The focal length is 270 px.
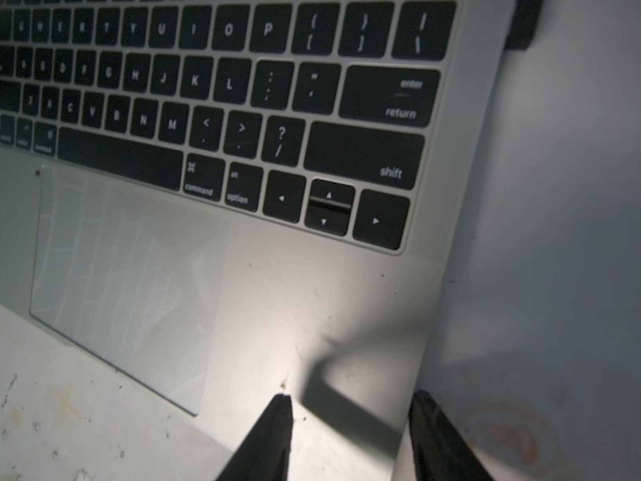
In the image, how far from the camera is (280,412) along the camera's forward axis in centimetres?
8.5

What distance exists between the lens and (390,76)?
88 millimetres

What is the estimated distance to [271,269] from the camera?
0.362ft

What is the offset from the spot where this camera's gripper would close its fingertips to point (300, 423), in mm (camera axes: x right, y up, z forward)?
(-17, -15, 14)

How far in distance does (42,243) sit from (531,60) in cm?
25.9

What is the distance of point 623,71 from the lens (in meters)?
0.07

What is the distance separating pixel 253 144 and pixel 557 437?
0.14m

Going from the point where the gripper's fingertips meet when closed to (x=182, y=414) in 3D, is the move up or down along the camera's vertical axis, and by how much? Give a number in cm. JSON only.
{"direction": "down", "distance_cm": 2.7}

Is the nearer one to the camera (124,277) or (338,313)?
(338,313)

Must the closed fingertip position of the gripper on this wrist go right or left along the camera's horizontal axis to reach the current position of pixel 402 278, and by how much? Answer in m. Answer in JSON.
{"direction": "right", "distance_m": 0.019}

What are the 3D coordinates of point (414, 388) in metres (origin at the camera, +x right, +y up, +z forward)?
(0.032, -0.047, 0.088)

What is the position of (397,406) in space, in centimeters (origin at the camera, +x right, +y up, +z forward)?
(2.7, -5.4, 9.0)

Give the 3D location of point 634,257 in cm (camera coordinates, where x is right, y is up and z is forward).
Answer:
(8.9, -0.4, 6.9)

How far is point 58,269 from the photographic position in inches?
6.84

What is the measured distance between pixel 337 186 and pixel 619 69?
8.6 cm

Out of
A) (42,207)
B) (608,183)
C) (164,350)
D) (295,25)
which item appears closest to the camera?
(608,183)

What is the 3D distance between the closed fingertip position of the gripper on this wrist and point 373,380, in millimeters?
13

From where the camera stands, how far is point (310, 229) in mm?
101

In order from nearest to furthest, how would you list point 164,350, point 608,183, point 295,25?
1. point 608,183
2. point 295,25
3. point 164,350

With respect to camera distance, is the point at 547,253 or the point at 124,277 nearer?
the point at 547,253

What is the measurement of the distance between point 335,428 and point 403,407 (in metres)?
0.03

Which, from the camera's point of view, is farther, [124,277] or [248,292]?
[124,277]

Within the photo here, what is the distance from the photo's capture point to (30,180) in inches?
7.27

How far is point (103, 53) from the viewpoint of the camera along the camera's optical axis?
0.15 meters

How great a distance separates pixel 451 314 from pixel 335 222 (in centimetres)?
5.0

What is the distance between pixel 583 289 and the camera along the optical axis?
7.3 cm

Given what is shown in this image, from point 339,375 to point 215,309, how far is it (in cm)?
6.2
